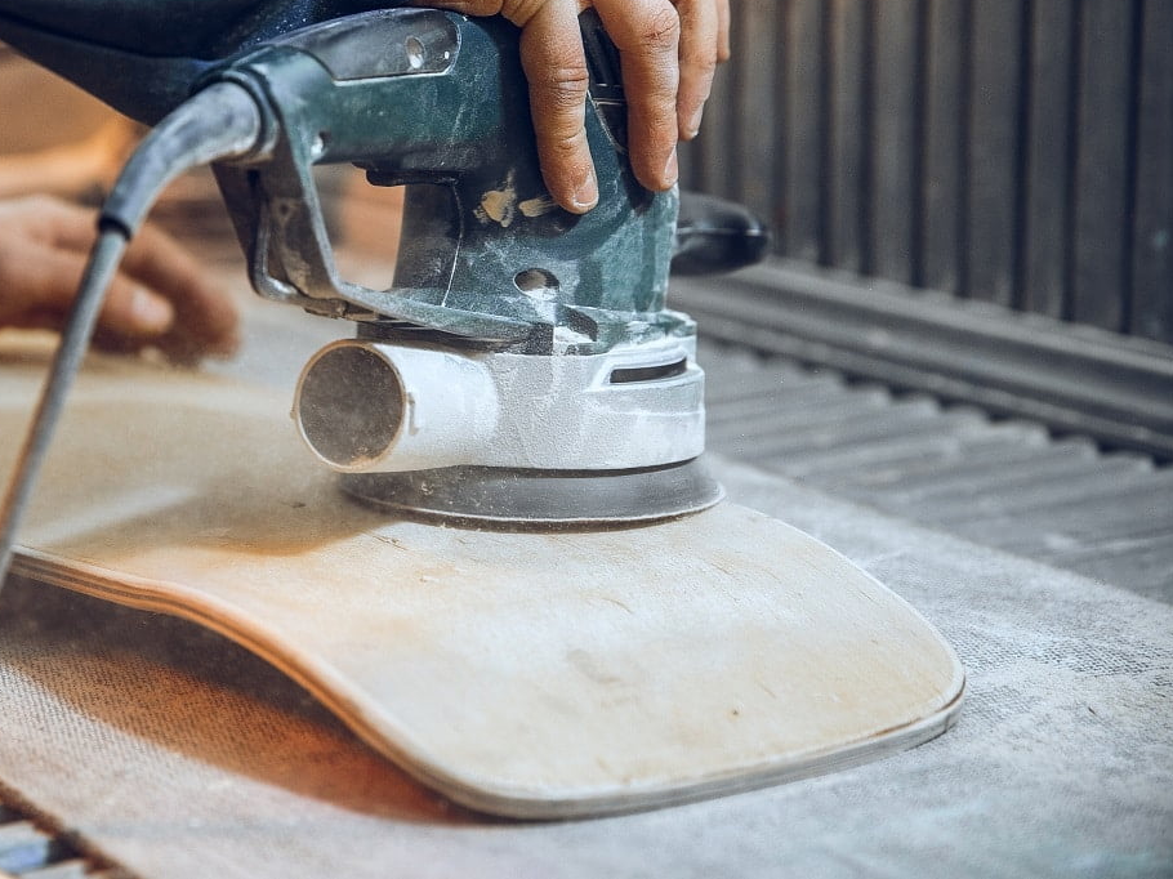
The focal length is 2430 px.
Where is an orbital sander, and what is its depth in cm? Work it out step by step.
Pixel: (475, 280)
Edges: (317, 26), (621, 518)
Apparent size = √((621 - 317)² + (518 - 26)²) = 578 px
Physical size ≈ 23.4 cm
Depth = focal length × physical size / apparent size = 2430 × 23.4 / 578 = 98.4 cm
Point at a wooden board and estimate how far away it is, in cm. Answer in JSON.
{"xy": [369, 587], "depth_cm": 92.4}
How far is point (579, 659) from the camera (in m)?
0.887
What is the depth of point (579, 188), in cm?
98.4
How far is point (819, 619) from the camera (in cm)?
92.9
